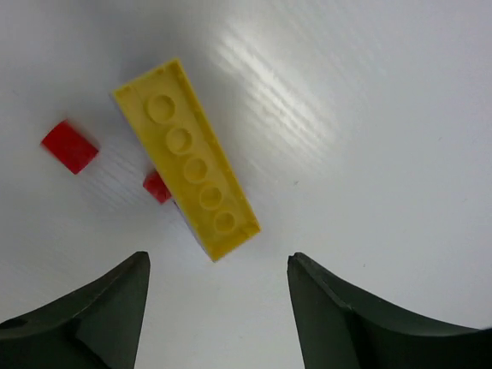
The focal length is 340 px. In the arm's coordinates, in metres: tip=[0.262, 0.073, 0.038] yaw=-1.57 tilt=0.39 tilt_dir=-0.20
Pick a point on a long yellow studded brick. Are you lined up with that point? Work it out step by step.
Long yellow studded brick: at (186, 158)
Spot straight below the gripper: (214, 227)
Offset right in the picture: about -0.012 m
Offset up in the picture: about 0.037 m
Picture right, in the arm's axes = (cos(yaw), sin(yaw)) = (cos(-1.57), sin(-1.57)) = (0.001, -1.000)
Picture up, in the arm's axes = (-sin(yaw), cos(yaw)) = (1.000, 0.001)
Move = offset right * picture right + offset up * picture up = -0.012 * (0.001, -1.000) + 0.037 * (1.000, 0.001) = (0.037, 0.012) m
Goal = tip + move = (0.262, 0.073) + (0.037, 0.012) = (0.299, 0.085) m
Distance to move = sqrt(0.037^2 + 0.012^2) = 0.039 m
Lined up (within 0.02 m)? 0.039 >= 0.02, so no
